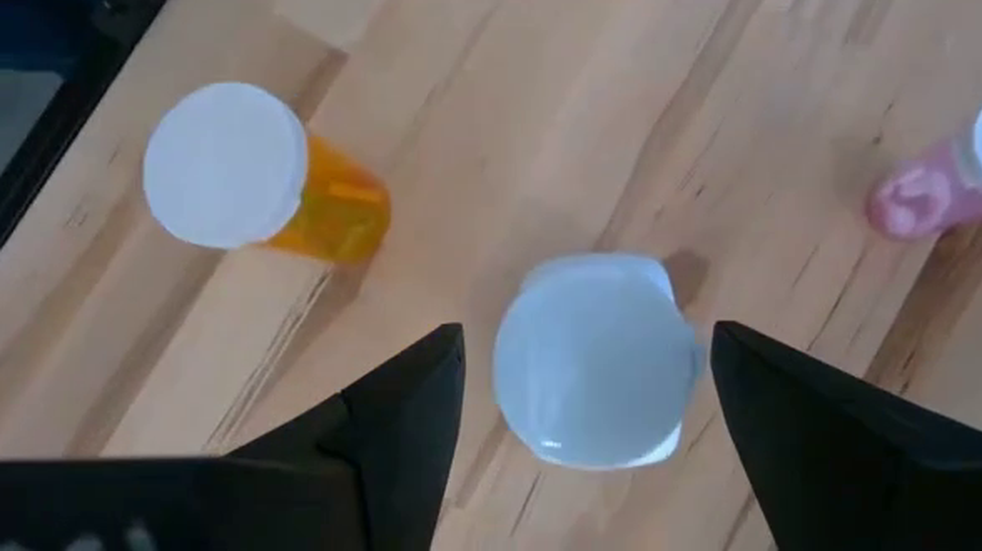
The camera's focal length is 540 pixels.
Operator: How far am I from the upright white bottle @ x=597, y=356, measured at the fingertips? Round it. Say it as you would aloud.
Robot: one centimetre
